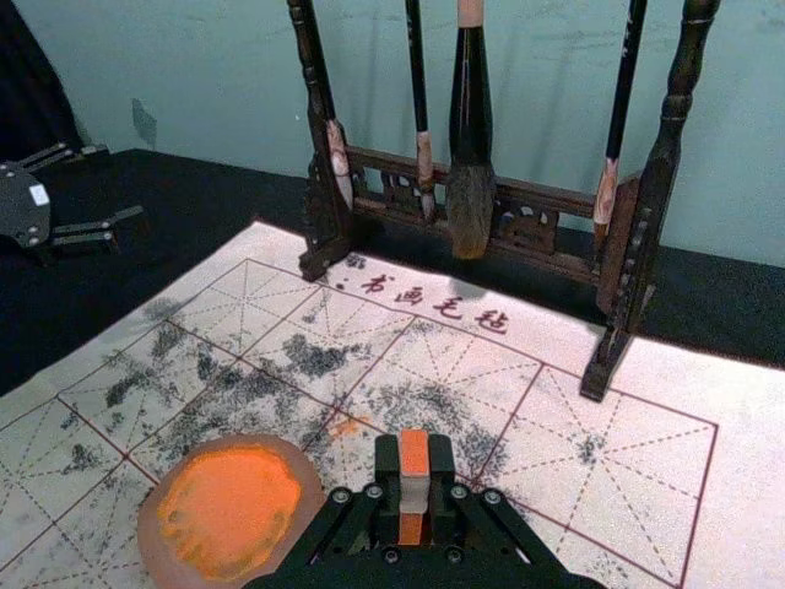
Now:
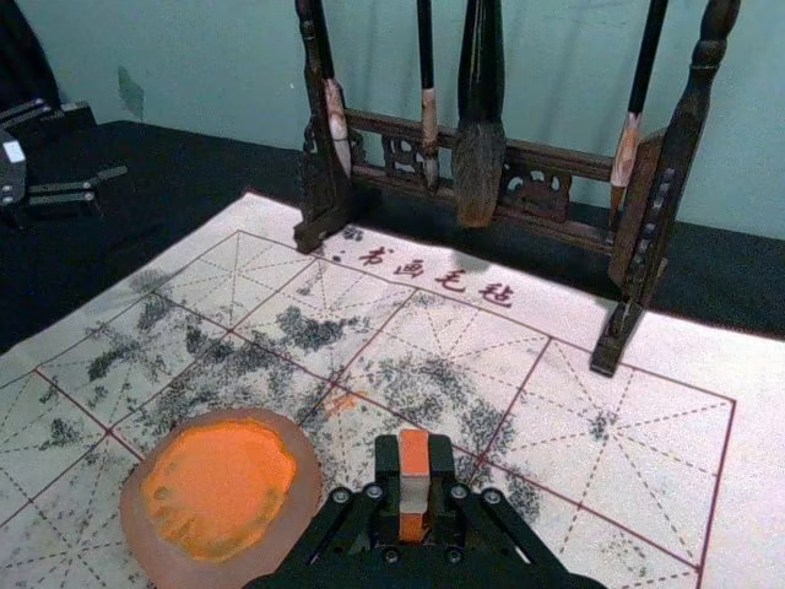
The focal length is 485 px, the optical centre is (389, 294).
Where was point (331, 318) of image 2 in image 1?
[335, 345]
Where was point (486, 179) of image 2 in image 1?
[478, 216]
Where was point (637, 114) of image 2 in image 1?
[614, 159]
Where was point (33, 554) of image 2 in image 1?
[57, 573]
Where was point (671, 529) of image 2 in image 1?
[653, 550]
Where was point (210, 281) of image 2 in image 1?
[220, 309]
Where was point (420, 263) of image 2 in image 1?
[419, 290]
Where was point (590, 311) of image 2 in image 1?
[580, 337]
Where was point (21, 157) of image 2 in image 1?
[45, 200]
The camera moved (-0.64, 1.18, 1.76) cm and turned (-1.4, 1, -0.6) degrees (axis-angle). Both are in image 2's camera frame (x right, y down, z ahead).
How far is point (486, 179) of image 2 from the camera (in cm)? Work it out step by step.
In image 1: (478, 216)
Lens distortion: small
Corrected for the turn = (478, 216) rotated by (1.4, -1, 0.6) degrees = (471, 205)
Parallax in y = 205 - 179 = 26 px
Pixels from centre = 205 - 294 = -89 px
Depth = (focal length × move down - pixels from centre × move ahead) / parallax = (485 × 1.18 - (-89) × 1.76) / 26 = (572.3 - (-156.64)) / 26 = 728.94 / 26 = 28.0 cm
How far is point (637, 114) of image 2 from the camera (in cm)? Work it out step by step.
In image 1: (614, 159)
Lens distortion: small
Corrected for the turn = (614, 159) rotated by (1.4, -1, 0.6) degrees = (607, 150)
Parallax in y = 150 - 114 = 36 px
Pixels from centre = 150 - 294 = -144 px
Depth = (focal length × move down - pixels from centre × move ahead) / parallax = (485 × 1.18 - (-144) × 1.76) / 36 = (572.3 - (-253.44)) / 36 = 825.74 / 36 = 22.9 cm
